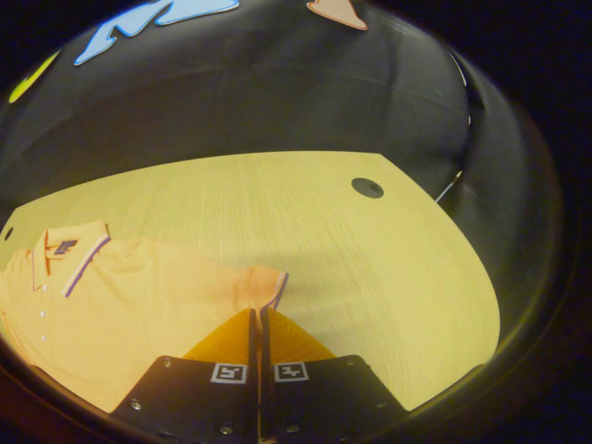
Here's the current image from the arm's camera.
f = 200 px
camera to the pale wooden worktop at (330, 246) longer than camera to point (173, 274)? yes
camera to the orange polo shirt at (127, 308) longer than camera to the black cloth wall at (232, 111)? no
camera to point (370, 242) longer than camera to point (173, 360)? yes
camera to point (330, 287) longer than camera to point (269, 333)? yes
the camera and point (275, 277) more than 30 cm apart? no
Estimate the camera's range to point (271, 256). 17.0 cm
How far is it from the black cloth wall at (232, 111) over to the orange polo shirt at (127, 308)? 34.5 cm
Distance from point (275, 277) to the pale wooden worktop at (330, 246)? 6.5 cm
